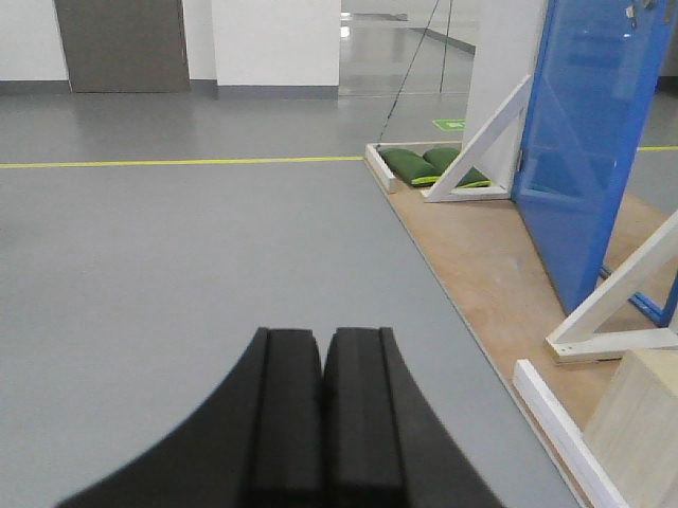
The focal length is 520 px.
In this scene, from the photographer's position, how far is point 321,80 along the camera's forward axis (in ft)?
13.65

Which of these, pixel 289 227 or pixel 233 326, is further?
pixel 289 227

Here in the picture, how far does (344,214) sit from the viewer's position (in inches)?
89.74

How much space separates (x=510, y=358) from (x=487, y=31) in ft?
5.65

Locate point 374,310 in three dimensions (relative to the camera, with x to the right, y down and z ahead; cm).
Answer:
(15.8, 25.1, 165.6)

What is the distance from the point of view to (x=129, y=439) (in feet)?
3.93

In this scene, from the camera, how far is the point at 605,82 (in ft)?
4.76

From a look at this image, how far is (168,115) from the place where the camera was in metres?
3.68

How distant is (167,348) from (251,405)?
146.7 centimetres

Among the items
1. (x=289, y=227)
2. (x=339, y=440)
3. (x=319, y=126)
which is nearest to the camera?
(x=339, y=440)

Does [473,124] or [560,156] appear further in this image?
[473,124]

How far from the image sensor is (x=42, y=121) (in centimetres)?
353.9

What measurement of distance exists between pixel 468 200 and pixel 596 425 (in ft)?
4.71

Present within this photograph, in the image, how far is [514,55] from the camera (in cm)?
229.1

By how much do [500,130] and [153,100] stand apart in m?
2.84

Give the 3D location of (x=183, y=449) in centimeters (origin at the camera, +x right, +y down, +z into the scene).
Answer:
(-2.4, 3.8, 9.1)

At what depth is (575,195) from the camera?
5.286 feet
